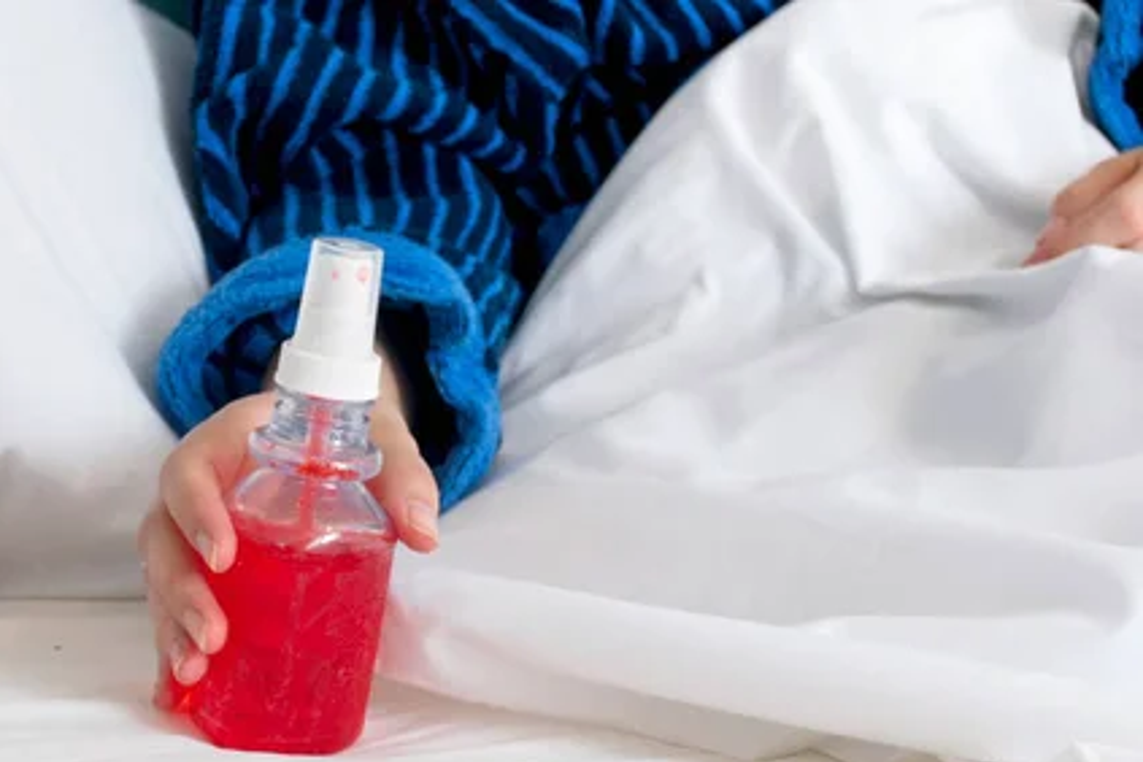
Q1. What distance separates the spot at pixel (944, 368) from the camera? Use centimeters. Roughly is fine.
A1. It's roughly 81 cm from the lens.

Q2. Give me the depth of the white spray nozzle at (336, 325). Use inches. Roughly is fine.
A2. About 27 in.

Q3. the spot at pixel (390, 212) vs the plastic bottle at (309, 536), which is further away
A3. The spot at pixel (390, 212) sits farther back.

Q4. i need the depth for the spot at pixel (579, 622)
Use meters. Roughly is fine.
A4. The camera is 0.72 m from the spot at pixel (579, 622).

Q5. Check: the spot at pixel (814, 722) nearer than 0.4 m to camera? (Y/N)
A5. N

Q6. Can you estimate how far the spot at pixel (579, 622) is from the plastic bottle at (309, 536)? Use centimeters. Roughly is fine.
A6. It comes to 8 cm.

